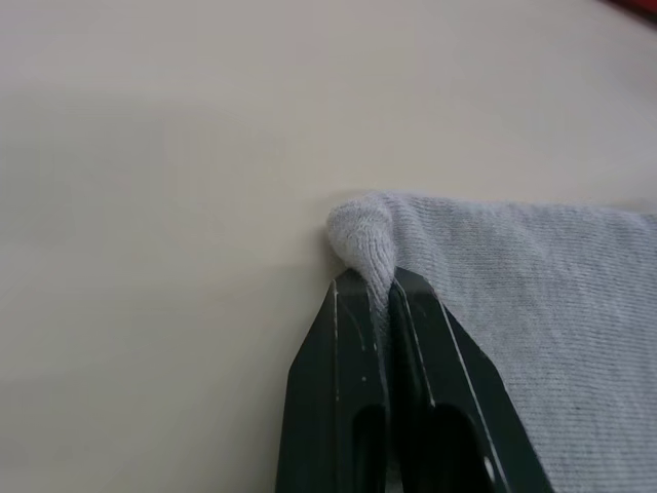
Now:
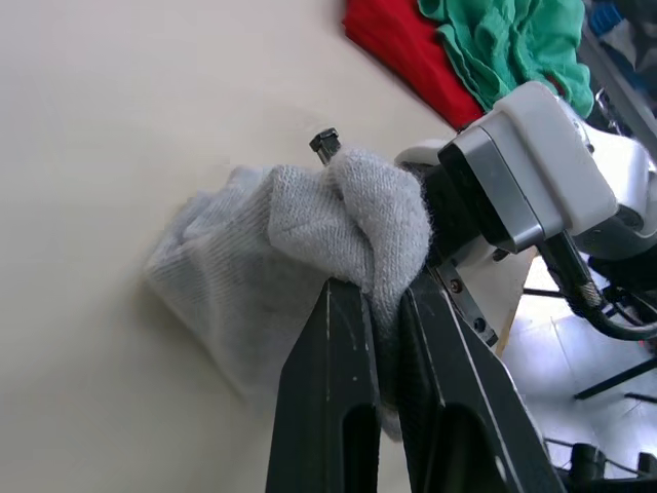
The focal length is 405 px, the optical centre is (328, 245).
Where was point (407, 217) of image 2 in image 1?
moved
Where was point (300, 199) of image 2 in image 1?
moved
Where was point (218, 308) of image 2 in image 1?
moved
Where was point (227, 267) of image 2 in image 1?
moved
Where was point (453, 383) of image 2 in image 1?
on the gripper
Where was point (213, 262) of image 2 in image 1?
moved
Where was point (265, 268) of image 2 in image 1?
moved
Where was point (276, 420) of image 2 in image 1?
on the gripper
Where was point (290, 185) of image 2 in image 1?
moved
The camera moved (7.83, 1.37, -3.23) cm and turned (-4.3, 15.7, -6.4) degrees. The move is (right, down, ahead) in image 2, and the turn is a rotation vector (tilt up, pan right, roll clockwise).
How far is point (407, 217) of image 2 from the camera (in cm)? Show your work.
In image 1: it moved, so can't triangulate
Depth: about 8.0 cm
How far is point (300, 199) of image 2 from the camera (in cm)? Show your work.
In image 1: it moved, so can't triangulate
Depth: about 8.8 cm
